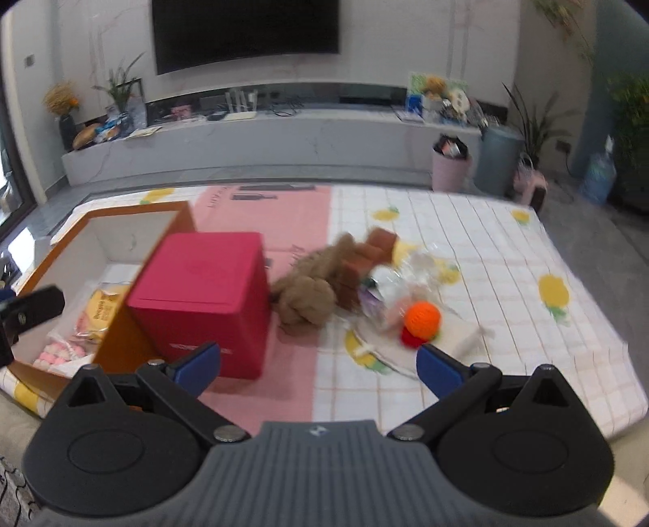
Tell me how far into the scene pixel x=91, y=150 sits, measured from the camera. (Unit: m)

The camera is 1.65 m from pixel x=91, y=150.

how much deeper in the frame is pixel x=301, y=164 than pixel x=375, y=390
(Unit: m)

Something like 1.43 m.

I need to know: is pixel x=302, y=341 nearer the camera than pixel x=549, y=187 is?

Yes.

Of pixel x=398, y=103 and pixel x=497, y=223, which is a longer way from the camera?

That would be pixel x=398, y=103.

